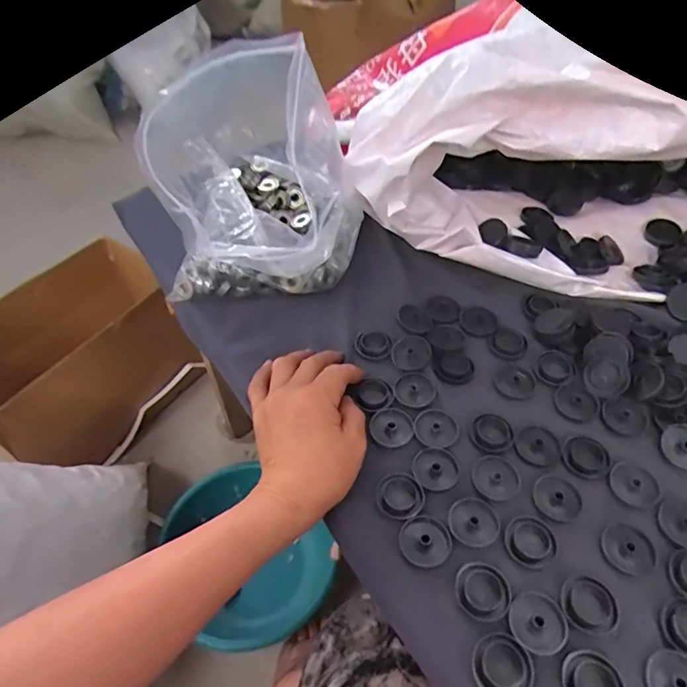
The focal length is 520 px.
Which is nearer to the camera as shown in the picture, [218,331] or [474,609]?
[474,609]

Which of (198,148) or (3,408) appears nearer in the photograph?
(198,148)

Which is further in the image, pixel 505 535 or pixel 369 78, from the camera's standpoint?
pixel 369 78

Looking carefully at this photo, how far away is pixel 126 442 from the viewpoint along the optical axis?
3.130 ft

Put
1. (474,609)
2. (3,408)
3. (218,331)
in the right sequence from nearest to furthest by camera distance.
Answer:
1. (474,609)
2. (218,331)
3. (3,408)

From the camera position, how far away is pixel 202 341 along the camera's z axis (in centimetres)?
49.6

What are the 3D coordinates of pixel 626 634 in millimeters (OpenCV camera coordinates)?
(168, 173, 312)

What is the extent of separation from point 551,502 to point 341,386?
170mm

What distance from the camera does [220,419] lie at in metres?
0.95

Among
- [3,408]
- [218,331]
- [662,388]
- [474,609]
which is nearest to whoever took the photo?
[474,609]

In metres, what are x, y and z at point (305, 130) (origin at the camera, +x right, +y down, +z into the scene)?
(-0.031, -0.174, 0.429)

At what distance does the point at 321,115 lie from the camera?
43.0cm

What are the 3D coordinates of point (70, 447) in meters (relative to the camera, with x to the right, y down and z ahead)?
(-0.476, 0.182, 0.916)

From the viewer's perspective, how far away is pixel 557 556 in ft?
1.12

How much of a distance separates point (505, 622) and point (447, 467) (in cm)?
10.6

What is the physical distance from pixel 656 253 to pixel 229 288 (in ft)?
1.42

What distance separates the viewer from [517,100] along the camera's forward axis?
40.6cm

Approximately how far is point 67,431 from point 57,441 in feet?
0.07

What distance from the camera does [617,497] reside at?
369mm

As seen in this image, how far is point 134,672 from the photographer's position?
0.27 meters

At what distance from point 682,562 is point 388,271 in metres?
0.32

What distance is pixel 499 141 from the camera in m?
0.41

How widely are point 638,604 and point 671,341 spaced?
22.5 cm
